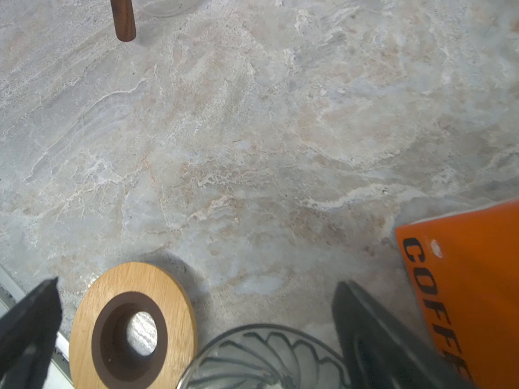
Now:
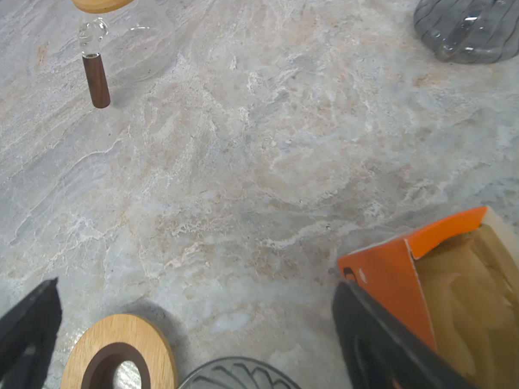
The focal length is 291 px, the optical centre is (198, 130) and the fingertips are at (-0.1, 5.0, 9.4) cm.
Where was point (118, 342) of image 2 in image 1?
[134, 291]
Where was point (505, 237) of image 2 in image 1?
out of view
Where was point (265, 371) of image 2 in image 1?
[310, 345]
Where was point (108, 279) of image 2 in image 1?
[126, 226]
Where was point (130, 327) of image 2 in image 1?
[147, 277]
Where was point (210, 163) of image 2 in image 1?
[246, 111]
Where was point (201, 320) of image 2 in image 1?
[227, 279]
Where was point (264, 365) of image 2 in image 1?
[307, 338]
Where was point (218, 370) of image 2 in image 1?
[251, 336]
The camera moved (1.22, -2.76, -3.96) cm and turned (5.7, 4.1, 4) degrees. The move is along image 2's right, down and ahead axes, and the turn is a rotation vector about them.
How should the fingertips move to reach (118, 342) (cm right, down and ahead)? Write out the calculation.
Match in image 1: (134, 291)
Lens distortion: small
Without the rotation = (134, 291) rotated by (-5.7, -4.1, -4) degrees = (120, 340)
Disparity in x = 120 - 118 = 2 px, too small to triangulate
Estimated depth ≈ 24.7 cm
Right of the camera ≈ -6.7 cm
Down from the camera ≈ 16.9 cm
Offset = (right, down, depth) - fingertips = (-6.7, 16.9, 24.7) - (-0.1, 5.0, 9.4) = (-6.6, 11.9, 15.3) cm
Between the fingers? no
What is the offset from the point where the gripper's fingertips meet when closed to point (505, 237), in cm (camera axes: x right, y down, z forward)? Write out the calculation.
Match in image 1: out of view, so can't triangulate
Estimated depth ≈ 16.2 cm
Right of the camera ≈ 17.3 cm
Down from the camera ≈ 5.6 cm
Offset = (right, down, depth) - fingertips = (17.3, 5.6, 16.2) - (-0.1, 5.0, 9.4) = (17.4, 0.6, 6.8) cm
Between the fingers? no
